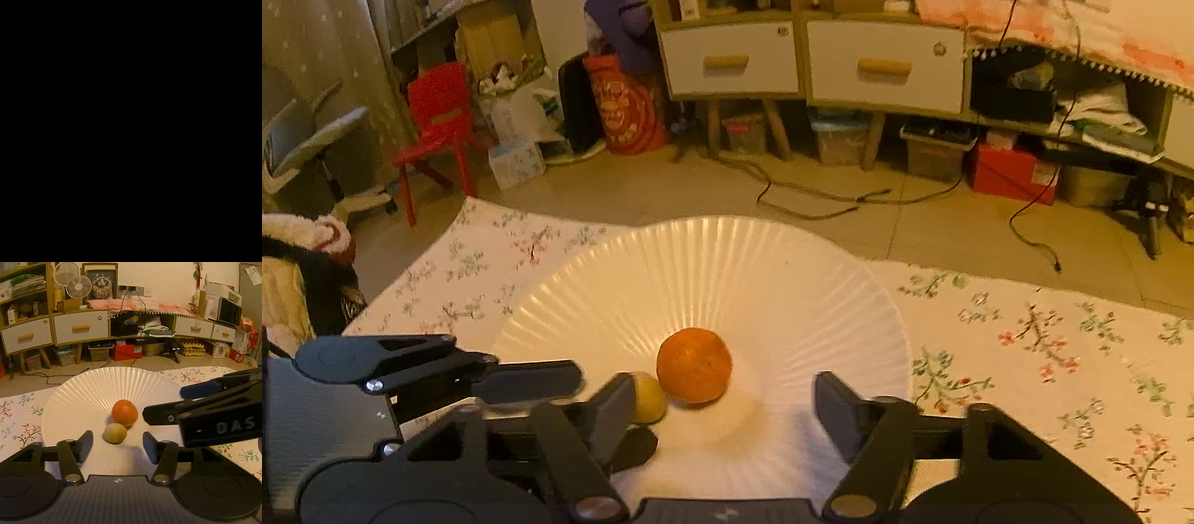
- Can you tell how far the floral tablecloth at (1, 423) is from the camera, in centimetres? Roughly is fine.
= 18
- Say whether the spot at pixel (202, 318) sits closer to the lens than the white ribbed plate at (86, 399) does. Answer yes or no.
= No
- Could you estimate how far the smaller yellow-green round fruit at (116, 433) is from the camera, in centimetres? Roughly is fine.
= 17
- Is the spot at pixel (142, 296) in front of the spot at pixel (26, 443), as seen from the camera? Answer yes or no.
= No
